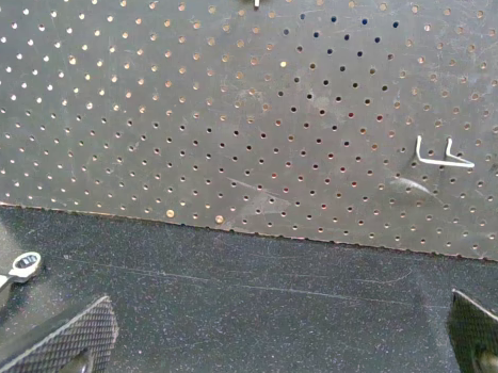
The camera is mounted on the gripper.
Operator: Which way is the pegboard @ x=193, y=110 from the gripper, left or right?
Robot: left
Operator: How far away along the pointing direction is the hook @ x=462, y=163 from the gripper fingertips?
Robot: 229mm
Operator: What is the distance that the fingertips are from the wrench @ x=28, y=261?
Robot: 309mm
Operator: left or right of the jaws: the hook @ x=462, y=163
Robot: right
Operator: Give the depth of the pegboard @ x=193, y=110 relative to the camera.
Robot: 326mm
